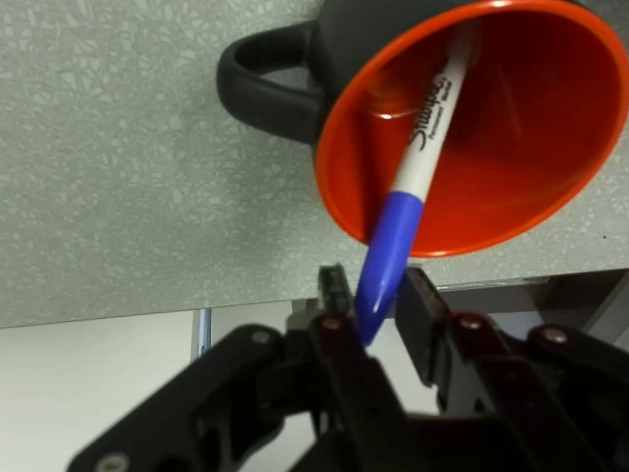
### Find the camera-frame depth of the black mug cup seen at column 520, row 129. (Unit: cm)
17.8

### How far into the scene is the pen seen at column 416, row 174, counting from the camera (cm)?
16.0

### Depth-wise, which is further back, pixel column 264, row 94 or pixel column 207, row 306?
pixel column 207, row 306

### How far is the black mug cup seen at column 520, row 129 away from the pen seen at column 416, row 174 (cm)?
4.6

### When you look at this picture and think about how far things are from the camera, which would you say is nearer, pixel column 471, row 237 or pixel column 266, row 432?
pixel column 266, row 432

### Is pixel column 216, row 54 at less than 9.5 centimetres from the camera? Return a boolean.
False

